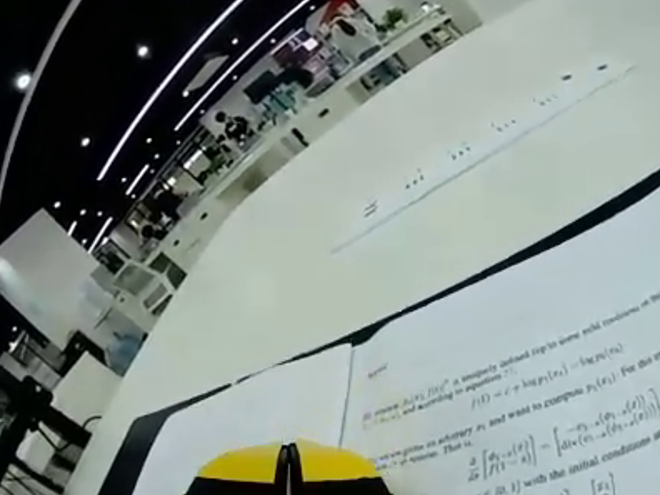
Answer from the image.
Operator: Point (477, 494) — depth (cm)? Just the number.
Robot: 7.6
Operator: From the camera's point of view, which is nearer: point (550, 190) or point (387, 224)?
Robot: point (550, 190)
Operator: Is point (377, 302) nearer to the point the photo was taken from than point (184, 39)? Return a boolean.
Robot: true
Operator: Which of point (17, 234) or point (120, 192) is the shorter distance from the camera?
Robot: point (17, 234)
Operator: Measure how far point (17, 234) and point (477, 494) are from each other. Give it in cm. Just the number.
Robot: 513.6
